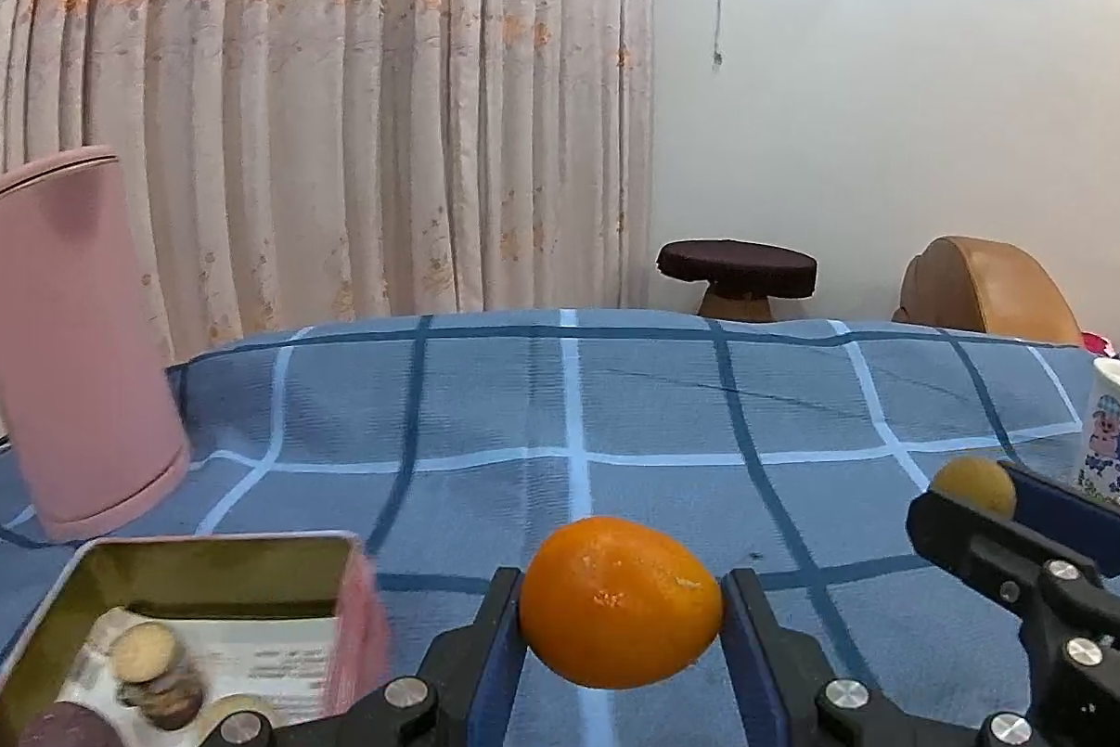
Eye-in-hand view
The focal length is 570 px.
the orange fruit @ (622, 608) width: 3.6 centimeters
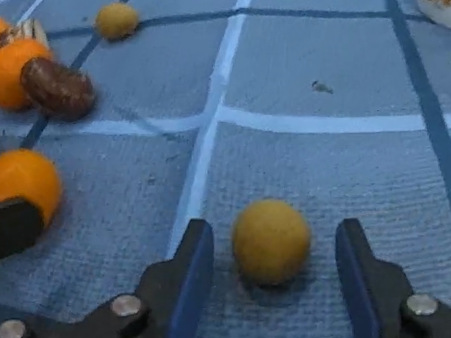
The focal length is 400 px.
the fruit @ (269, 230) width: 2.4 centimeters
